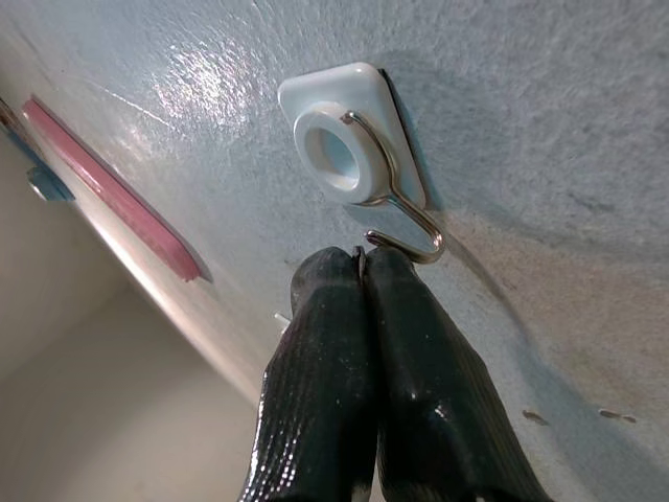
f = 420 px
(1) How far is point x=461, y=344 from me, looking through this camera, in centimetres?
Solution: Approx. 7.1 cm
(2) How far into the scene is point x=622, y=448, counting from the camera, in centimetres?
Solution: Approx. 11.7 cm
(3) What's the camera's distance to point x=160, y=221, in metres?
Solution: Approx. 0.411 m
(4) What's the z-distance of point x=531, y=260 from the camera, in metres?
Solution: Approx. 0.096 m
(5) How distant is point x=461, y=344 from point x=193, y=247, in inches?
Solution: Approx. 13.6 in
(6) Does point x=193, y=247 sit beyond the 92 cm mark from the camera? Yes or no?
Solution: No
